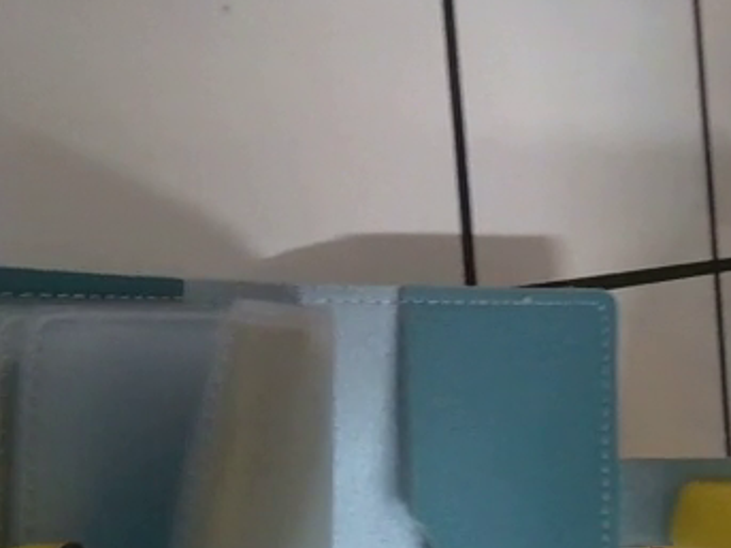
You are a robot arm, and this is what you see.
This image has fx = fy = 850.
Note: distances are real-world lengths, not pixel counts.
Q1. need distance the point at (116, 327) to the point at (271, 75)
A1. About 6.6 centimetres.

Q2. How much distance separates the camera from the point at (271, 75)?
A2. About 15.4 centimetres.

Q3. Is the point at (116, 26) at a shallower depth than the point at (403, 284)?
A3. Yes.

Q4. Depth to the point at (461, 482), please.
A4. About 15.9 centimetres.

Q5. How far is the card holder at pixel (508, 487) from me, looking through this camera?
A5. About 16.5 centimetres.

